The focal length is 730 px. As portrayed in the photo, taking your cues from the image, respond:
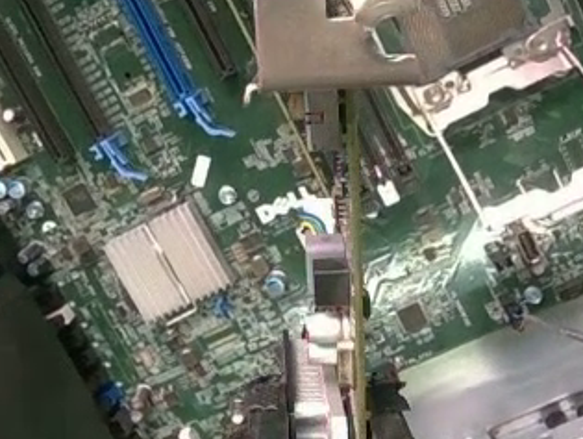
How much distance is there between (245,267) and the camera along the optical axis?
0.329 meters

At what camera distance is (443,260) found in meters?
0.323

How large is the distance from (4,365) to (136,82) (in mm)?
127

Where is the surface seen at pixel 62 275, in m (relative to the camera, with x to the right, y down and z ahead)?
(-0.106, 0.025, 0.336)

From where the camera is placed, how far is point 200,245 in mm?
317

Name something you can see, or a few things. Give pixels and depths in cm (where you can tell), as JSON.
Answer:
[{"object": "finned heatsink", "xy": [169, 262], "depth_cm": 32.1}, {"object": "gpu", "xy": [328, 273]}, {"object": "green motherboard", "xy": [247, 217], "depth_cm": 32.3}]

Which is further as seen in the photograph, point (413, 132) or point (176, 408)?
point (176, 408)

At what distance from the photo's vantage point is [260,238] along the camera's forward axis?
325 mm

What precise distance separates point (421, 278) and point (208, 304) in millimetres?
97

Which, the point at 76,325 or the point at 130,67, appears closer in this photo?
the point at 130,67

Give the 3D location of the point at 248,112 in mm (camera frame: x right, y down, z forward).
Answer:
(-18, -46, 311)

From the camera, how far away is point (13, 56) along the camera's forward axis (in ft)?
1.012

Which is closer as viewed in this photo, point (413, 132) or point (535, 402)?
point (413, 132)

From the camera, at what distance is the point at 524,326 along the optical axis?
308mm

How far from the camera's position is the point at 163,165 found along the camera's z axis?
0.319 meters

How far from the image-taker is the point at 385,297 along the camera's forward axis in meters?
0.329

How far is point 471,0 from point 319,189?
10.0cm

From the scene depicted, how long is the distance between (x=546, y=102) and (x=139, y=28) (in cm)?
17.1
